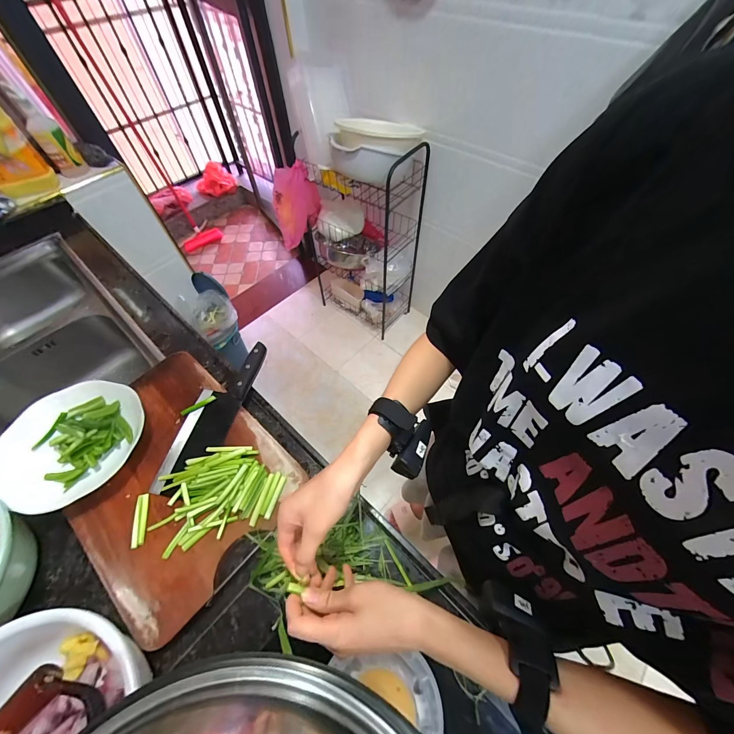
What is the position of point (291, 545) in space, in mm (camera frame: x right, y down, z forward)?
(-79, 188, 326)

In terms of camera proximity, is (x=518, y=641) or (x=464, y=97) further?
(x=464, y=97)

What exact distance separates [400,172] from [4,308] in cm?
125.5

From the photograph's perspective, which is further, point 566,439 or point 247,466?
point 247,466

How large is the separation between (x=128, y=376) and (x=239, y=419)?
0.580 metres

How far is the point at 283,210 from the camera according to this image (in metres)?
1.335

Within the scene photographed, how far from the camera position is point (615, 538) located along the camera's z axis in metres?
0.204

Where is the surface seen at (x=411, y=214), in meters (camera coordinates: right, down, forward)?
(0.195, -0.665, 1.349)

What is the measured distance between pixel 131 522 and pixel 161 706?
0.276 metres

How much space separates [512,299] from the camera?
0.924ft

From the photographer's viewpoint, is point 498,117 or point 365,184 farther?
point 365,184

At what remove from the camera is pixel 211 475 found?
469 mm

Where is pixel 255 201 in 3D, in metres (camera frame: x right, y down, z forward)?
(-0.900, -1.339, 2.504)

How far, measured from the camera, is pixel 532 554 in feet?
1.066

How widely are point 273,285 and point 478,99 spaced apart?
1.503 metres

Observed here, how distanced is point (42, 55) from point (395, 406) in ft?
5.401

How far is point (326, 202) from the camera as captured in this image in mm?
1375

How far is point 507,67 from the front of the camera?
2.875 feet

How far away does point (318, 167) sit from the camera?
3.853 feet

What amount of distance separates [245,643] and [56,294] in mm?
1121

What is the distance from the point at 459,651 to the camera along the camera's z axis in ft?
0.831

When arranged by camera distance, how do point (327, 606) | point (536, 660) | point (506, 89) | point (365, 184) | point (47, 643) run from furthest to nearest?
1. point (365, 184)
2. point (506, 89)
3. point (47, 643)
4. point (327, 606)
5. point (536, 660)

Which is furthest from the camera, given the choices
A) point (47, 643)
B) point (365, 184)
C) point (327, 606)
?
point (365, 184)
